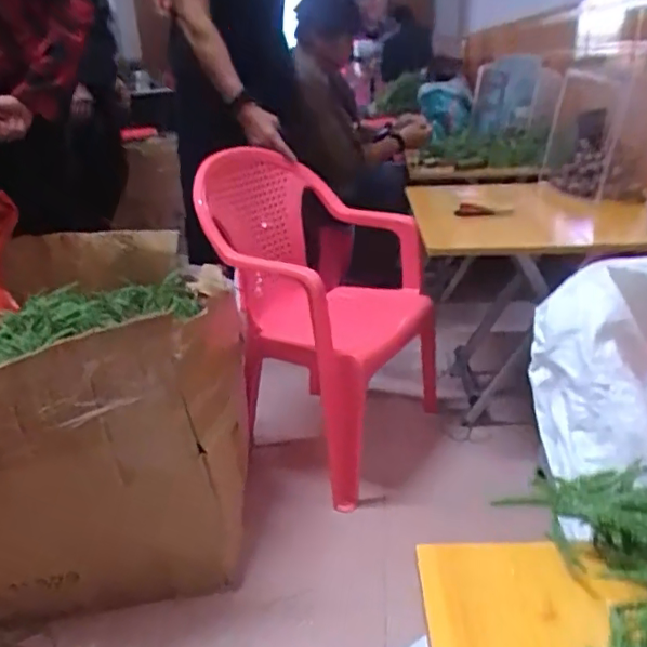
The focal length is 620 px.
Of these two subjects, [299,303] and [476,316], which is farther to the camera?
[476,316]

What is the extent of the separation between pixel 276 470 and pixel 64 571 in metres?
0.538

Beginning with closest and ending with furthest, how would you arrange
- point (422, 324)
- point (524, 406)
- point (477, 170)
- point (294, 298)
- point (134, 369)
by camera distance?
point (134, 369) < point (294, 298) < point (422, 324) < point (524, 406) < point (477, 170)

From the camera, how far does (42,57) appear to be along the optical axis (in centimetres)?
118.5

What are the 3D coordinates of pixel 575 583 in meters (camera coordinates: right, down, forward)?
(0.169, 0.175, 0.417)

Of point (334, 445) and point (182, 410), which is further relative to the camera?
point (334, 445)

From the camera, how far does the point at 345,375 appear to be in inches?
46.01

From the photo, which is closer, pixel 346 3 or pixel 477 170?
pixel 346 3

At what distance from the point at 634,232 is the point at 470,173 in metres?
0.589

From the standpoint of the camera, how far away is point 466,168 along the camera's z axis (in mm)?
2003

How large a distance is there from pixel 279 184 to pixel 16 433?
0.822 m

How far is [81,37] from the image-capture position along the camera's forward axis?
133.5cm

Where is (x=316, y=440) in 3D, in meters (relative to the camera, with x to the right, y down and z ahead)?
(-0.018, 0.304, 1.603)

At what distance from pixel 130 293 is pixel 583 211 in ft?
3.553

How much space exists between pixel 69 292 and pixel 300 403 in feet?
2.341

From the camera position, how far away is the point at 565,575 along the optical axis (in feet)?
1.390

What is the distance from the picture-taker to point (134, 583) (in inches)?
37.51

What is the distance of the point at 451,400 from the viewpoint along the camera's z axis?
168.3cm

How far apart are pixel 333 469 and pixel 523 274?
824mm

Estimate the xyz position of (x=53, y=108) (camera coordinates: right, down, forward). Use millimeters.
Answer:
(-555, -441, 1273)

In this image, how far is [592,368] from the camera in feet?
1.964

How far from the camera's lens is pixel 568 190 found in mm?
1544

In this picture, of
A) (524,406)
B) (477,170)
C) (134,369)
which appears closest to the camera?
(134,369)
